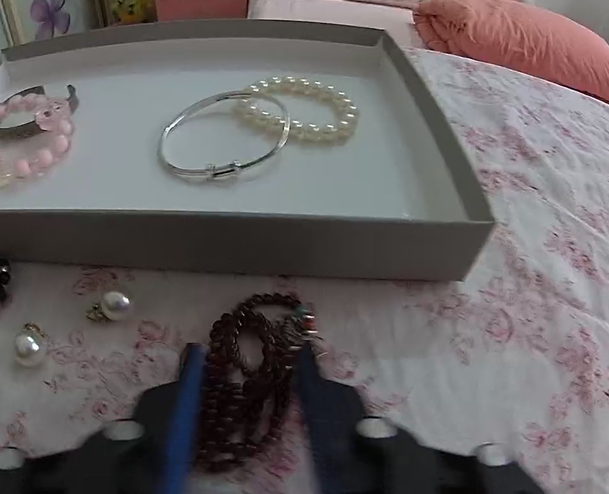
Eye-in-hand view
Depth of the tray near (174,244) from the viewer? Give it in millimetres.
131
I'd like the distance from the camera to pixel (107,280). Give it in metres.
0.142
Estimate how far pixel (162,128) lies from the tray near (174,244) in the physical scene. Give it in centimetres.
10.9
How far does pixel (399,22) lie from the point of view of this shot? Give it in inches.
50.7
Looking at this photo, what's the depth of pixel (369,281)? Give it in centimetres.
15.3
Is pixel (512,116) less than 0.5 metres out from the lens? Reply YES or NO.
YES.
